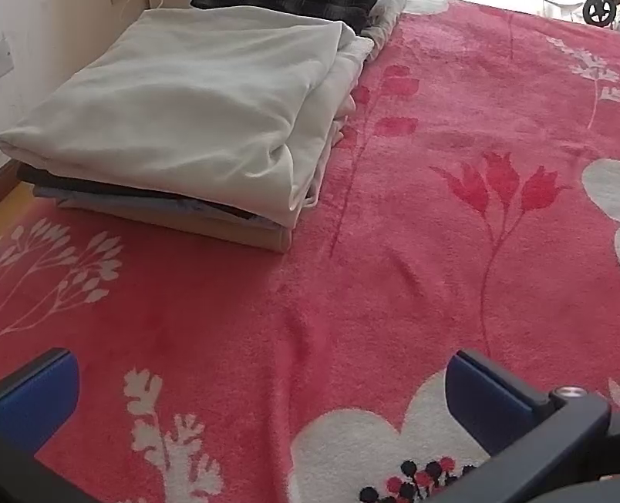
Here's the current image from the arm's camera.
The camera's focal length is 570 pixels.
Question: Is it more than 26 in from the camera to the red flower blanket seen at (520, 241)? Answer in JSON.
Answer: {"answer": false}

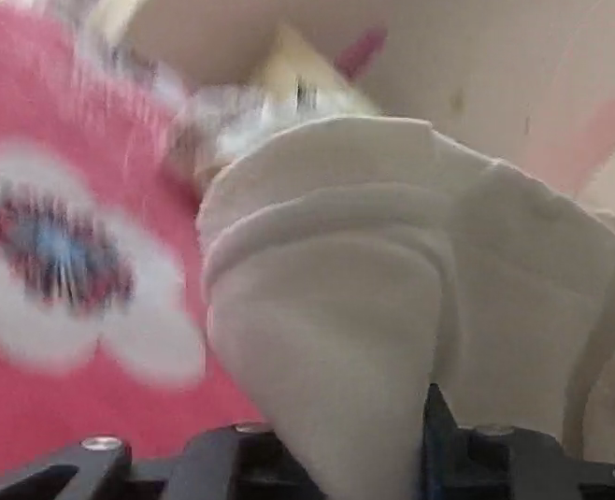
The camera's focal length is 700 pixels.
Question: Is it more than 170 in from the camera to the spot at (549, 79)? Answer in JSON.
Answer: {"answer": false}

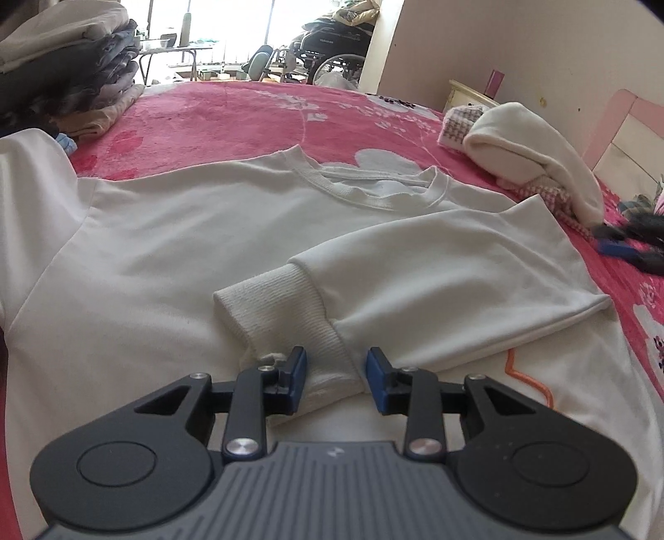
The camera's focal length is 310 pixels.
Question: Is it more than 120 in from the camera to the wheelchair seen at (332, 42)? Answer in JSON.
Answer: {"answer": false}

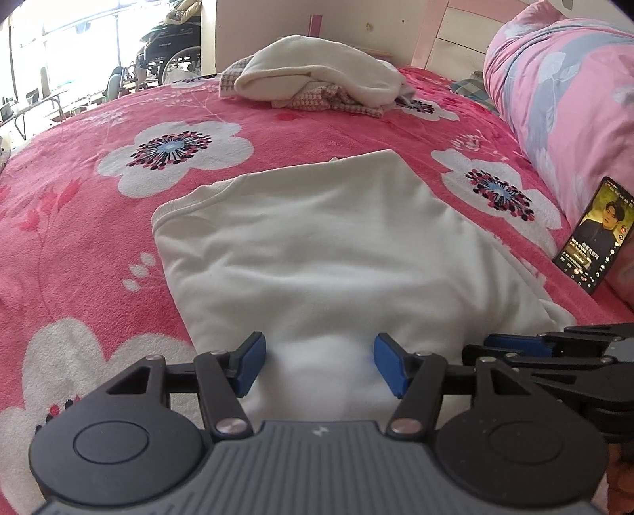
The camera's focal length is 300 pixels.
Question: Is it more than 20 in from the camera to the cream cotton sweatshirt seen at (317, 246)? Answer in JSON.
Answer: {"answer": false}

